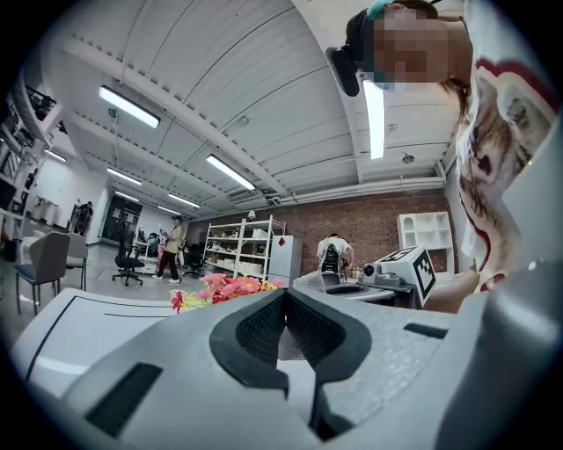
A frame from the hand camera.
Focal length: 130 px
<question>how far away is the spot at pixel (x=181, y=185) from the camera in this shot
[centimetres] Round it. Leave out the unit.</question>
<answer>387</answer>
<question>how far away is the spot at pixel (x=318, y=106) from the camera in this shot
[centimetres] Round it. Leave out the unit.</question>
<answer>144</answer>
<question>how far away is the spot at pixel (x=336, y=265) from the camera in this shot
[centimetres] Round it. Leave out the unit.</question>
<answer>196</answer>
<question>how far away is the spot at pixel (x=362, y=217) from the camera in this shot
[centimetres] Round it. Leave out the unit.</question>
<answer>270</answer>
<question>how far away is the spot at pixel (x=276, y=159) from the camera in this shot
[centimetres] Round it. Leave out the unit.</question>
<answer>260</answer>
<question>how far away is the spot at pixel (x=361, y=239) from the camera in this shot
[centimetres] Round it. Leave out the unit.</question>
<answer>261</answer>
